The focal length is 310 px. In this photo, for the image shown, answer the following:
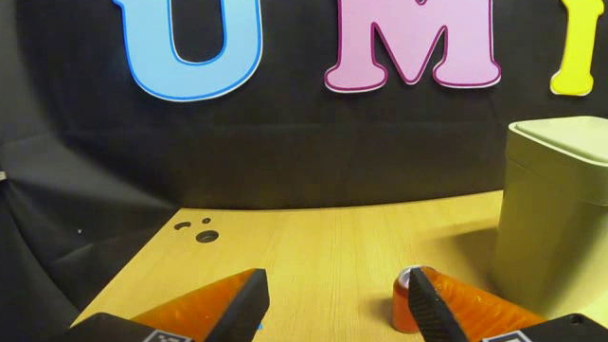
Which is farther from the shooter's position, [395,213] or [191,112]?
[395,213]

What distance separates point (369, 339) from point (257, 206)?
0.442 meters

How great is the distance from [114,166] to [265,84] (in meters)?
0.441

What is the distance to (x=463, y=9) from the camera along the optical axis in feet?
1.411

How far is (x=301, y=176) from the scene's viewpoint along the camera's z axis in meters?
0.655

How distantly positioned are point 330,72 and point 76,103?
59.9cm

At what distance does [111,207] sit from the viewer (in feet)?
2.189

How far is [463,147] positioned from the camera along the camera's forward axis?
579 millimetres

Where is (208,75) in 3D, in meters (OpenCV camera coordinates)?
(-0.185, -0.201, 0.531)

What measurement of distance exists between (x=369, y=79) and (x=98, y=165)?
0.670 meters

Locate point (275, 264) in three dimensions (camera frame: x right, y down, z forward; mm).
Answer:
(-56, 197, 535)

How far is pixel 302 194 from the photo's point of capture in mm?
682

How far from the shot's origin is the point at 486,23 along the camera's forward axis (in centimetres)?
43.2

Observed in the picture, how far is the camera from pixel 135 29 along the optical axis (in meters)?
0.481

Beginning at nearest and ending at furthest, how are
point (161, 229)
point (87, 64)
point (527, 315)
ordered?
point (527, 315) → point (87, 64) → point (161, 229)

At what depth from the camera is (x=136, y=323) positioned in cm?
8.4

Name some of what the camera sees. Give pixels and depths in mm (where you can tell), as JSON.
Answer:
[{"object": "cream garbage bin", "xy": [577, 207], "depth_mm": 195}, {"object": "pop can", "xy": [403, 306]}]

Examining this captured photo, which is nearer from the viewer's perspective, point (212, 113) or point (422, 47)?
point (422, 47)
